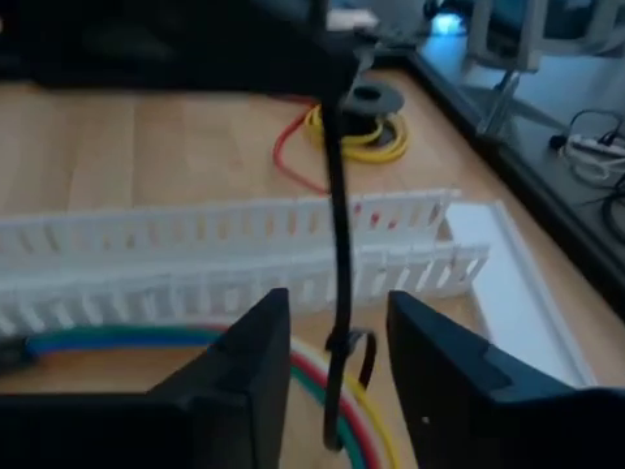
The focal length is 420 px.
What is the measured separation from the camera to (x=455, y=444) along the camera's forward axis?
67mm

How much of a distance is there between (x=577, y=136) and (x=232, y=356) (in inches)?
90.81

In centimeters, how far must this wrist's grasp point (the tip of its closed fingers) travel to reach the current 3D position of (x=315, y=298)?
13.8

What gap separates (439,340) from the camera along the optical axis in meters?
0.075

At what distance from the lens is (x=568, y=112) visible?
2.129 m

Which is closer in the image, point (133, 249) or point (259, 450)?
point (259, 450)

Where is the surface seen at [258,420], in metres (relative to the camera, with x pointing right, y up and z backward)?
(-0.008, -0.029, -0.065)

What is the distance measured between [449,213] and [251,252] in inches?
6.23

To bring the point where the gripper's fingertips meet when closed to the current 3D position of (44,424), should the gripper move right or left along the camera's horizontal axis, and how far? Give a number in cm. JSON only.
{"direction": "left", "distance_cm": 2.8}

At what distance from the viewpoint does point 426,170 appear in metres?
0.376

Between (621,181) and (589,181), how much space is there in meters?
0.155

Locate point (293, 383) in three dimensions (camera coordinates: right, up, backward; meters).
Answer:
(-0.010, -0.079, -0.225)

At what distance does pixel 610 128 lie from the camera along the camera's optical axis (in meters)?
2.056

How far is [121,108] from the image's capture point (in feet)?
1.278

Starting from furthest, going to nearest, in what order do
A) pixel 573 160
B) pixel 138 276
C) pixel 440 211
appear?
pixel 573 160 > pixel 440 211 > pixel 138 276

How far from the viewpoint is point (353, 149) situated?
1.255 ft

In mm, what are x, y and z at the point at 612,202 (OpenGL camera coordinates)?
(1159, 123, -1682)

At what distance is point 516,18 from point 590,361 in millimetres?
1558

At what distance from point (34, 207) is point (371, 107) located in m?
0.277

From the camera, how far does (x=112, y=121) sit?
37.2cm

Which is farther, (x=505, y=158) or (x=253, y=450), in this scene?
(x=505, y=158)

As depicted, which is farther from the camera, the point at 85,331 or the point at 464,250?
the point at 464,250

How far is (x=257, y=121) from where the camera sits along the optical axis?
40.0 centimetres

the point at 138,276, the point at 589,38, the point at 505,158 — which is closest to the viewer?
the point at 138,276

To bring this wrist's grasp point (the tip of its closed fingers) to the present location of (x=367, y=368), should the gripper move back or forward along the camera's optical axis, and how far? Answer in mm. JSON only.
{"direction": "forward", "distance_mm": 126}

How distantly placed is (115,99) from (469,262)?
349mm

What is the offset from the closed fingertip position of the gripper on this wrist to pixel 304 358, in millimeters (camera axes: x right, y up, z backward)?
(-10, -50, -125)
